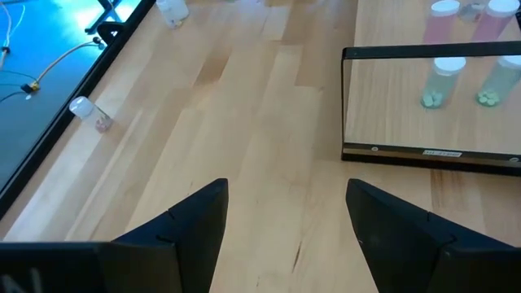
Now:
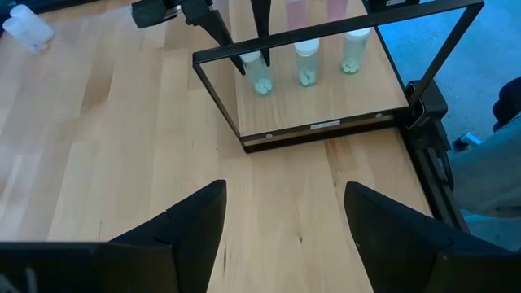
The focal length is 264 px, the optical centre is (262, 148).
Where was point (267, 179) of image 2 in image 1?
hidden
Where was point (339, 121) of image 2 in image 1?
[460, 154]
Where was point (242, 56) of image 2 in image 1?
[376, 61]
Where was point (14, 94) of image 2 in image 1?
[147, 59]
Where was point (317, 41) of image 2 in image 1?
[463, 61]
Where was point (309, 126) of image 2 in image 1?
[423, 150]
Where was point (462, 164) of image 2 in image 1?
out of view
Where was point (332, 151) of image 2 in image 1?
[438, 183]
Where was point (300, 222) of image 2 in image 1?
hidden
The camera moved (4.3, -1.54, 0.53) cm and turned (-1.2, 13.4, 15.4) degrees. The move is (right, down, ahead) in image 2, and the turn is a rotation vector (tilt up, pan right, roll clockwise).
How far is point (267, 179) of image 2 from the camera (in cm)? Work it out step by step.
In image 1: hidden, so can't triangulate
Depth by eye ~ 33.5 cm
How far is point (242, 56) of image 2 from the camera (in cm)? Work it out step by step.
In image 1: (376, 61)
Lens distortion: small
Without the rotation = (376, 61) rotated by (1.2, -13.4, -15.4) degrees = (284, 42)
Shift in x = 284 - 242 = 42 px
Pixels from centre = 284 - 262 = 22 px
Depth = (focal length * move right - pixels from centre * move ahead) / shift = (264 * 4.3 - 22 * 0.53) / 42 = (1135.2 - 11.66) / 42 = 1123.54 / 42 = 26.8 cm
